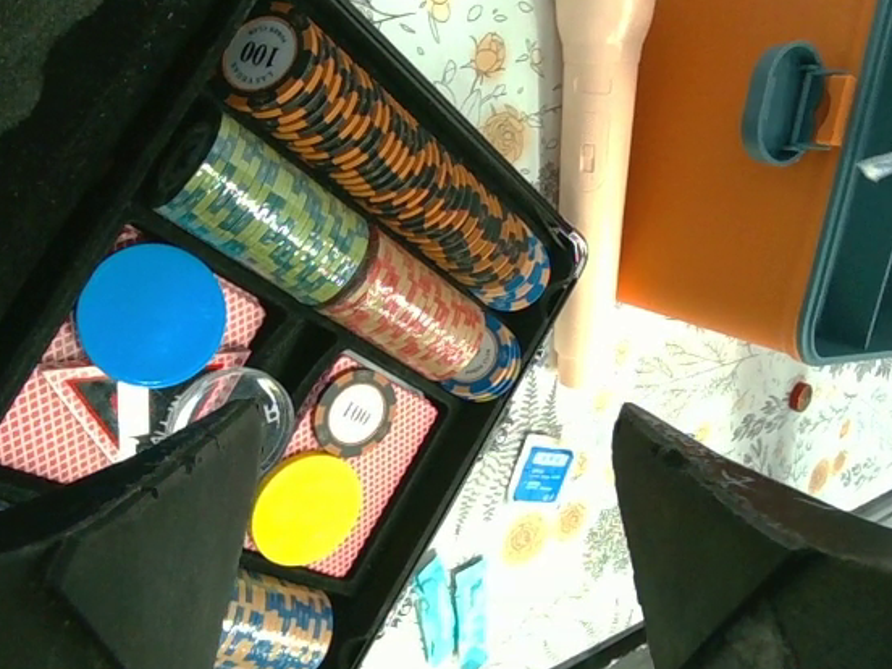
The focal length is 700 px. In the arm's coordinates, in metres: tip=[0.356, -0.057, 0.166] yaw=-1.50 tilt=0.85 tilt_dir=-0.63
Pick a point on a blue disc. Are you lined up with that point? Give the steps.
Blue disc: at (149, 306)
Where the gripper would land if lowered straight down: (217, 301)
Gap right in the image ≈ -0.024 m
Gap up in the image ≈ 0.002 m
Image right, in the arm's axes = (cos(yaw), sin(yaw)) = (cos(-1.50), sin(-1.50)) = (0.071, -0.997)
Image up, in the arm's axes = (-sin(yaw), cos(yaw)) = (0.997, 0.071)
Move = gap right × image right + gap up × image up = -0.024 × (0.071, -0.997) + 0.002 × (0.997, 0.071) = (0.000, 0.024) m
Goal = tip + move = (0.356, -0.057) + (0.000, 0.024) = (0.356, -0.033) m
Length of the move = √(0.000² + 0.024²) = 0.024 m
Lined up (within 0.02 m)? 0.024 ≥ 0.02, so no
